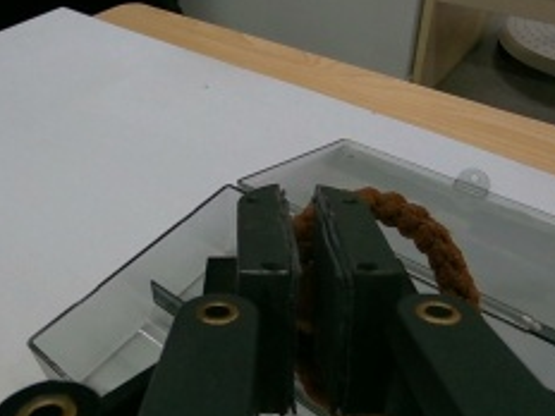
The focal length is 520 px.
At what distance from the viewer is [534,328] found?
0.201 m

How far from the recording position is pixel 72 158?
0.359 m

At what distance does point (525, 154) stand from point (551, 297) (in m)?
0.157

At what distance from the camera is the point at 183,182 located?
337 mm

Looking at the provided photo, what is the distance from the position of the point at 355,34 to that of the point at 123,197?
4.310 ft

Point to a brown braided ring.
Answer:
(415, 225)

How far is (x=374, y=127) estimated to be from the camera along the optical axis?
0.384m

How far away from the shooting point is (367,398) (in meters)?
0.080

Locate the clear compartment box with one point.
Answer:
(513, 233)

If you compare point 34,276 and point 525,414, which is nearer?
point 525,414

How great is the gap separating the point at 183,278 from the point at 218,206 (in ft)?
0.133

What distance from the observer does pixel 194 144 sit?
1.211 ft

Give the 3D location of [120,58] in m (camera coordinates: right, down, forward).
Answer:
(-0.148, -0.141, 0.478)

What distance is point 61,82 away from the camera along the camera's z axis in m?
0.445

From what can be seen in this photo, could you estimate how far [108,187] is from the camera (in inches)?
13.17

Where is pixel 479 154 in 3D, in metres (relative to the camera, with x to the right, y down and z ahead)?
(0.136, -0.037, 0.357)

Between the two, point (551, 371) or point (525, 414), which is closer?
point (525, 414)

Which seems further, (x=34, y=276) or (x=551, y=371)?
(x=34, y=276)

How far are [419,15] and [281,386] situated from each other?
146.4 centimetres
